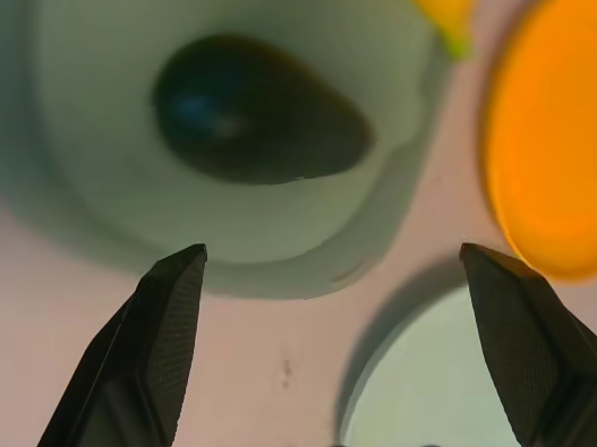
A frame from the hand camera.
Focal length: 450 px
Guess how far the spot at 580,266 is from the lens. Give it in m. ~0.290 m
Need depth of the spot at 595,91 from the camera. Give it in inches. ~11.0 in
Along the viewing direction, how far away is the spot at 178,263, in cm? ~11.5 cm
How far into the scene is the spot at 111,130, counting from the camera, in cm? ~17.9 cm
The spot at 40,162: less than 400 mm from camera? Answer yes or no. yes
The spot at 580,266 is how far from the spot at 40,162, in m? ~0.314 m
